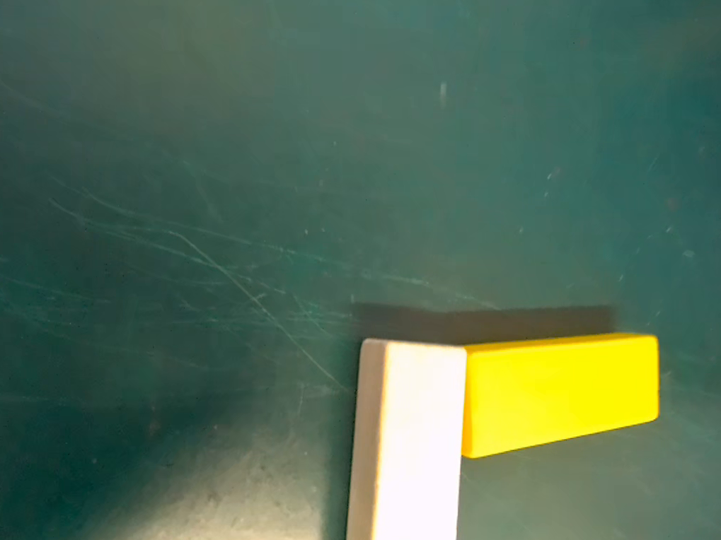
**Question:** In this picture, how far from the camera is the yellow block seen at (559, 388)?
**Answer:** 14.6 cm

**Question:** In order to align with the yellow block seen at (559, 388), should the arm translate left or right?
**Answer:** right

